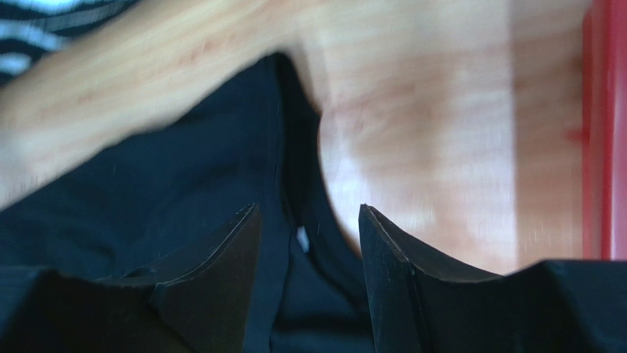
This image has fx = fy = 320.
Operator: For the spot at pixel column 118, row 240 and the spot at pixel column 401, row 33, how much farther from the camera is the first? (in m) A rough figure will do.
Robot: 0.14 meters, approximately.
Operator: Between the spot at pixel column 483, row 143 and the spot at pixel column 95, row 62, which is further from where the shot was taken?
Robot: The farther one is the spot at pixel column 95, row 62.
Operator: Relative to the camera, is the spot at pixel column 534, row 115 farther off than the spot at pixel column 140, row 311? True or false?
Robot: True
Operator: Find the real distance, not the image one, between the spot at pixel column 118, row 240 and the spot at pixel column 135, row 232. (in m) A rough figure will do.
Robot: Roughly 0.03 meters in a straight line.
